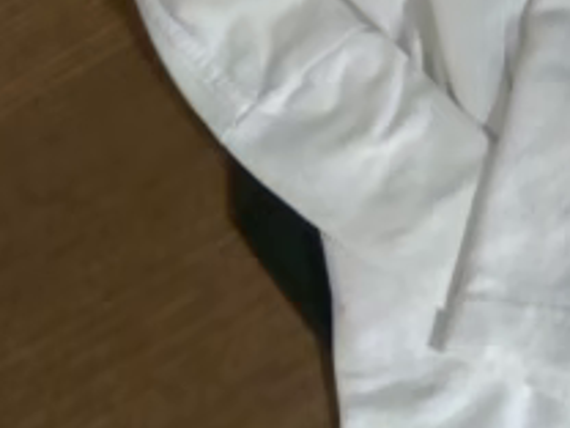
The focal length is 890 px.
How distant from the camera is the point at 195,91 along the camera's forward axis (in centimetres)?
29.4

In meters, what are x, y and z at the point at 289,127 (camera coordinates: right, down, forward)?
(0.001, -0.027, 0.285)

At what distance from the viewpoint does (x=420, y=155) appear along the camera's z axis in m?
0.27

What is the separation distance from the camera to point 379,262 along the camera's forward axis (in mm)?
277

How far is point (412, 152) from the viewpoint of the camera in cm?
27.4

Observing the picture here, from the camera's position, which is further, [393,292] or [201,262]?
[201,262]

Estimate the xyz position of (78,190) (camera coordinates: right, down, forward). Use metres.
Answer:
(-0.069, -0.008, 0.300)

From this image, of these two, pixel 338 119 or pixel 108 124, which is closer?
pixel 338 119

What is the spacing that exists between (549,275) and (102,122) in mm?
155

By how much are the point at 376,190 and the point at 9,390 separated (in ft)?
0.44

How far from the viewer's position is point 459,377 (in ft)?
0.88

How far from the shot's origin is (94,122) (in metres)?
0.30

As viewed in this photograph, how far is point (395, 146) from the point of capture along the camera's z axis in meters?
0.28

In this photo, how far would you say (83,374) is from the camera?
28.8 centimetres

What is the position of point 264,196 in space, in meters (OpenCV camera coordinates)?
(-0.007, -0.006, 0.299)

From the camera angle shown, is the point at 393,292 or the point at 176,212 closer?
the point at 393,292

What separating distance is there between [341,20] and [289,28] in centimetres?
1.7

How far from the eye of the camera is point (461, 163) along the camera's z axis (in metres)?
0.27

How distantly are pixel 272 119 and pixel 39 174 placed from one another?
0.267 ft

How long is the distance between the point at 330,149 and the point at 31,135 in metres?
0.10

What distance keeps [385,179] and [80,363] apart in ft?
0.38
